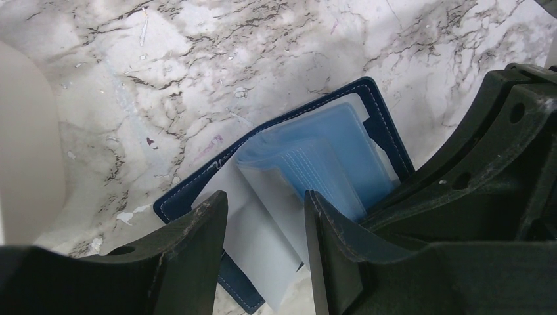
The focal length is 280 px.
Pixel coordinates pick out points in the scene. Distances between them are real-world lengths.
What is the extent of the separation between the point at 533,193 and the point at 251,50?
15.7 cm

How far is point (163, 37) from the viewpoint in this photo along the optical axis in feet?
0.518

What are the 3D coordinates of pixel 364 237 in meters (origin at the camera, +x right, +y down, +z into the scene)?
(0.025, 0.023, 0.085)

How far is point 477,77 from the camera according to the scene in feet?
0.861

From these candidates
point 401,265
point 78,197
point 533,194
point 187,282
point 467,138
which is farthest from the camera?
point 78,197

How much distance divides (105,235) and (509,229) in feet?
0.663

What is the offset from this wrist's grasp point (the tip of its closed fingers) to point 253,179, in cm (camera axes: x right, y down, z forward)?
(-0.8, -0.9, 0.4)

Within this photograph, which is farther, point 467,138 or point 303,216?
point 303,216

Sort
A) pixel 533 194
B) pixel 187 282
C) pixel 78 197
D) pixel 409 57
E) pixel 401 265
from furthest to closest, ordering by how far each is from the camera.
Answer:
pixel 409 57 → pixel 78 197 → pixel 533 194 → pixel 187 282 → pixel 401 265

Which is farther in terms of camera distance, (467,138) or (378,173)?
(378,173)

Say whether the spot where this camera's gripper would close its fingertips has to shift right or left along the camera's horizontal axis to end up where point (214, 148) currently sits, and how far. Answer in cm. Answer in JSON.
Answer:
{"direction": "left", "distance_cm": 3.5}

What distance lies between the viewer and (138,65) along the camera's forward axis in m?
0.155

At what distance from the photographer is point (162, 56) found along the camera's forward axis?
0.159 meters

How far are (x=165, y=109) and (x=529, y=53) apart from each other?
13.84 inches

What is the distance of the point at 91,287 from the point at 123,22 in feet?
0.493

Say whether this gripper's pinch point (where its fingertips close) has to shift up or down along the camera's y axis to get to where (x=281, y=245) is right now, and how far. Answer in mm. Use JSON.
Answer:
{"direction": "down", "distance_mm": 34}

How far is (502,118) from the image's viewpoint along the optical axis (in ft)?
0.365

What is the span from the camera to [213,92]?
0.173 meters

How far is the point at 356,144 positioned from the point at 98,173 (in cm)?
14.2

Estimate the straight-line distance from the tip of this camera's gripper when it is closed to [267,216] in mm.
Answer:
26

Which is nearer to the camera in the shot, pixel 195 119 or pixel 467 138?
pixel 467 138

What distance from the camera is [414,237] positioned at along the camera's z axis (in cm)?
14.4

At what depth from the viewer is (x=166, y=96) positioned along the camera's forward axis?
0.163 metres

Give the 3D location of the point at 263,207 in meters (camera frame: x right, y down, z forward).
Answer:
(-0.010, 0.027, 0.168)

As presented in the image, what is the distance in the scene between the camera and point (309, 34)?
192mm

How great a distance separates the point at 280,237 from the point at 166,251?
11.2 cm

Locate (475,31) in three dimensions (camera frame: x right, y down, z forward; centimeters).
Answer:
(17.5, -11.6, 25.3)
